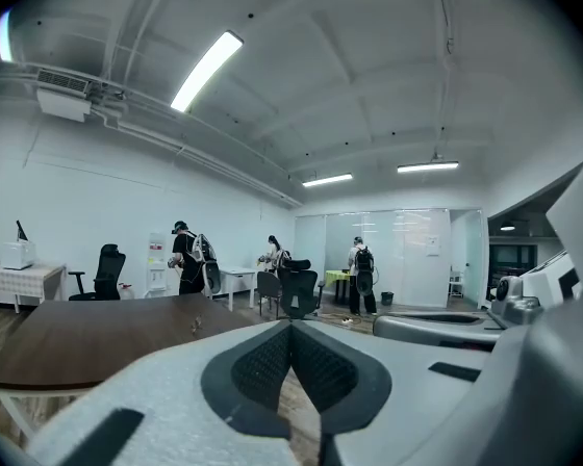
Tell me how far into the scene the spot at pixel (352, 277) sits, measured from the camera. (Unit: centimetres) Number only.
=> 280.9
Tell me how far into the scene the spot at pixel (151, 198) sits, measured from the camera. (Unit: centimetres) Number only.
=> 208.7
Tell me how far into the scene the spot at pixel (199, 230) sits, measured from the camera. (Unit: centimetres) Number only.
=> 278.9
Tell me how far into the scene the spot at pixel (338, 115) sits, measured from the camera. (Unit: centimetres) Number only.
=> 257.4
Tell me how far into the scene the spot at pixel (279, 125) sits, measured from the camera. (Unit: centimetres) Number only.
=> 275.8
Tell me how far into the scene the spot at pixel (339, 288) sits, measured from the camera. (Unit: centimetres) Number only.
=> 369.7
